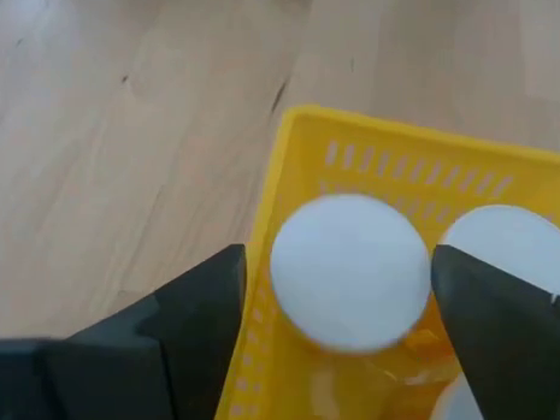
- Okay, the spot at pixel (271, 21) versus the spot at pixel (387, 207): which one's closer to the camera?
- The spot at pixel (387, 207)
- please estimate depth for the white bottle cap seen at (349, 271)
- 105 mm
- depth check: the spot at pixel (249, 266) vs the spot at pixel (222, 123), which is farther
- The spot at pixel (222, 123)
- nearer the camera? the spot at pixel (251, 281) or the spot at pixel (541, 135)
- The spot at pixel (251, 281)
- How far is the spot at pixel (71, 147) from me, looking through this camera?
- 199 mm
